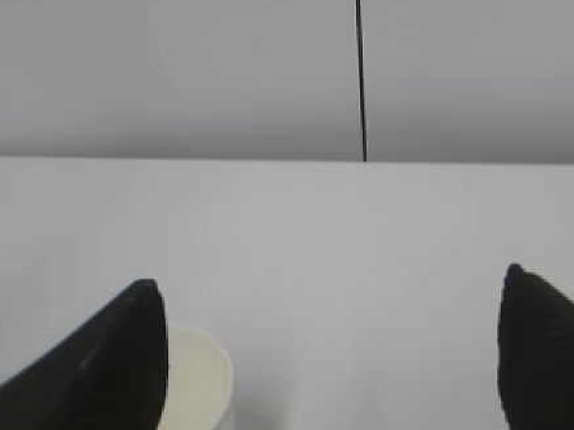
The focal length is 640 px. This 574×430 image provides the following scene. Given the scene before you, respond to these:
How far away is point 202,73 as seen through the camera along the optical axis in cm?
58.4

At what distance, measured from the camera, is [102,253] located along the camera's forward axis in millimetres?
514

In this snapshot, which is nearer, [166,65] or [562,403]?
[562,403]

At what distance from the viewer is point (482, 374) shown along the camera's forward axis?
37.6 centimetres

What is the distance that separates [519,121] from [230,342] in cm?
33.3

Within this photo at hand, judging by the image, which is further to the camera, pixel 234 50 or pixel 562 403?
pixel 234 50

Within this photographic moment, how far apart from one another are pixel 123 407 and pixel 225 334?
1.089ft

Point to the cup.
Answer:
(195, 425)

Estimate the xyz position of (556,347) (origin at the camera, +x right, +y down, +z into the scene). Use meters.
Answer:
(0.041, 0.020, 0.097)

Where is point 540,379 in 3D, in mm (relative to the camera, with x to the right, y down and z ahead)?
(40, 26, 101)

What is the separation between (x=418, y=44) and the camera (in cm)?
53.7

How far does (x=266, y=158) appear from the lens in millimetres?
631

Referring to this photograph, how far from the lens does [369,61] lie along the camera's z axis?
1.813 feet

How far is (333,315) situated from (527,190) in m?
0.209

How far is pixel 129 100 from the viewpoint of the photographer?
2.010ft

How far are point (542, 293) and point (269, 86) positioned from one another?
0.499 meters

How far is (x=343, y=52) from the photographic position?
55.1 cm

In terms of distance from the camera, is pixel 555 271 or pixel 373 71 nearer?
pixel 555 271
